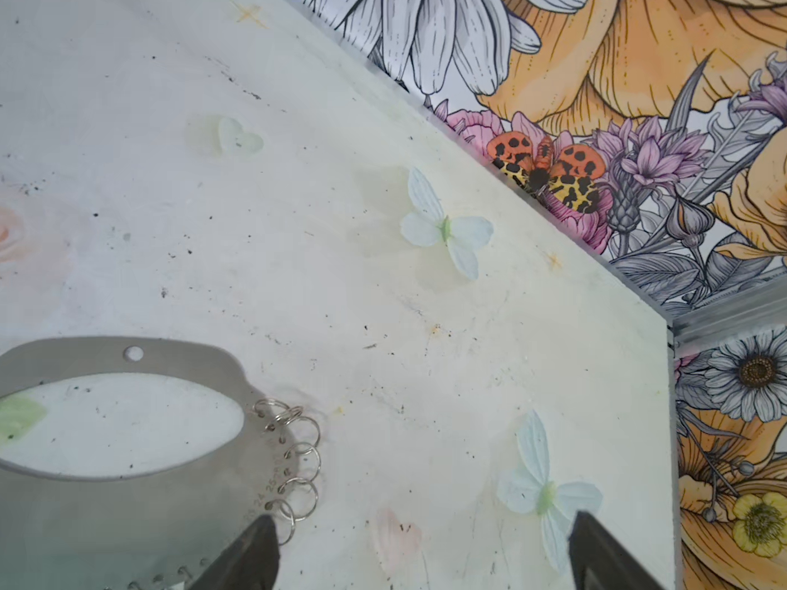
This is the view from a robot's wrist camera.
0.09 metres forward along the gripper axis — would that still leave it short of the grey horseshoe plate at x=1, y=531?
no
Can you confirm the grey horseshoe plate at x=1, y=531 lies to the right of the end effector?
no
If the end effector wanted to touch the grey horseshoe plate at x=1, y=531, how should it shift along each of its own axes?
left 0.184 metres, down 0.062 metres and forward 0.042 metres
